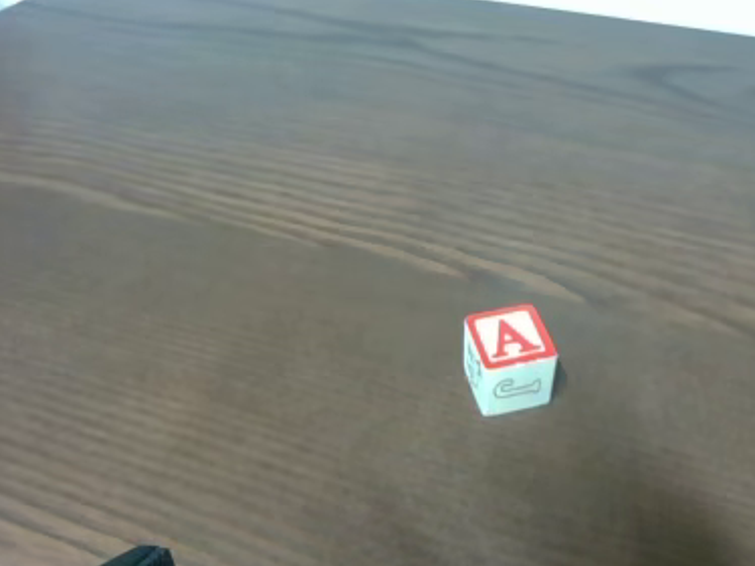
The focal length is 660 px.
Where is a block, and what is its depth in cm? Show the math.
Pixel: (511, 352)
Edges: (502, 310), (519, 410)
Apparent span = √((519 - 502)² + (410 - 310)²) = 101 px
Actual span ≈ 4.1 cm
Distance = focal length × actual span / apparent span = 660 × 4.1 / 101 = 26.8 cm
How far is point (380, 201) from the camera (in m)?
0.36
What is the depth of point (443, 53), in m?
0.49
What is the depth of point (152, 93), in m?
0.44
